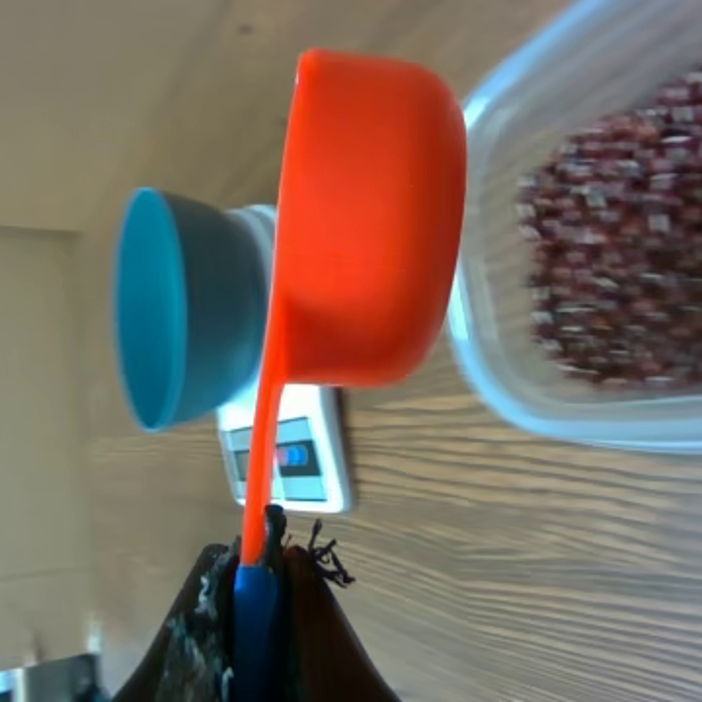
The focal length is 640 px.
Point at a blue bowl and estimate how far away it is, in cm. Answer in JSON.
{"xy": [192, 275], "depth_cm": 36.6}
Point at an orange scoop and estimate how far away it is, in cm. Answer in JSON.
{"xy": [373, 168], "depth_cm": 9.4}
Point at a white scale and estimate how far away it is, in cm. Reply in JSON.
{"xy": [309, 467], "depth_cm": 41.2}
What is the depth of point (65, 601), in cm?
114.2
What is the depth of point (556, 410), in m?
0.184
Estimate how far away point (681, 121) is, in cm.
17.6
